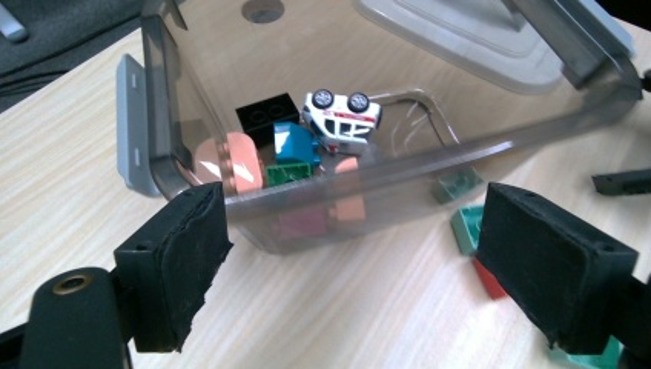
- What's the camera depth reading for the spot at pixel <356, 154>?
(A) 19 centimetres
(B) 29 centimetres
- (B) 29 centimetres
- Find the distance between the spot at pixel <42, 183> and the camera.
(A) 59 centimetres
(B) 28 centimetres
(C) 125 centimetres
- (B) 28 centimetres
- The spot at pixel <356, 154> and the spot at pixel <340, 245>: distance?
(A) 31 centimetres
(B) 8 centimetres
(C) 16 centimetres
- (B) 8 centimetres
- Estimate how far from the lens the spot at pixel <152, 108> is.
(A) 9 centimetres
(B) 15 centimetres
(C) 44 centimetres
(D) 26 centimetres
- (B) 15 centimetres
